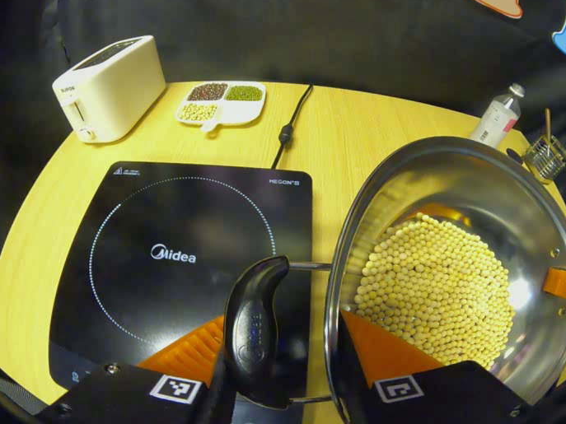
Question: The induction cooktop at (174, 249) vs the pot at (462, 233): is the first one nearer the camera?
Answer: No

